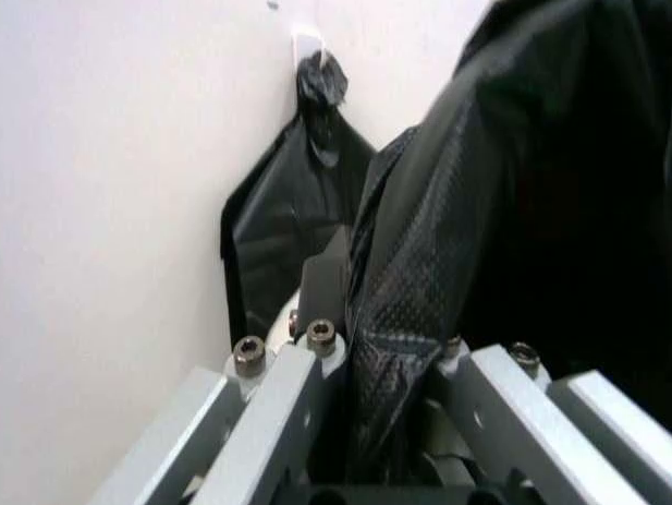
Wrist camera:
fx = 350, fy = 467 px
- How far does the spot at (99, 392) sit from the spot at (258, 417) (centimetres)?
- Around 36.6 cm
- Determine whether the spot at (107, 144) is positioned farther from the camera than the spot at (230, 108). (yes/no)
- No
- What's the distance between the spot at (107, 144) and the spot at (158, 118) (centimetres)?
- Around 5.6 cm
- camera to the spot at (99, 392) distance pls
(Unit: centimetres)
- Around 35.0 cm
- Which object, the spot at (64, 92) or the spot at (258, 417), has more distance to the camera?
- The spot at (64, 92)
